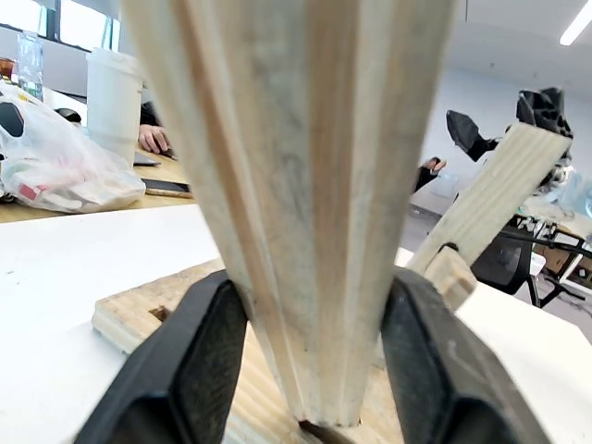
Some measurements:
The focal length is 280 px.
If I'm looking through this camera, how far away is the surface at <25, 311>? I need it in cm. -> 19.8
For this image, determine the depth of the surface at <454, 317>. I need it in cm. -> 6.3
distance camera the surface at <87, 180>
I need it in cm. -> 39.2
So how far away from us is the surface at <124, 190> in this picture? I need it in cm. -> 40.1
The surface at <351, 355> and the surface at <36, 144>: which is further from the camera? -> surface at <36, 144>
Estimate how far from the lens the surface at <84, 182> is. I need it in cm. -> 38.4
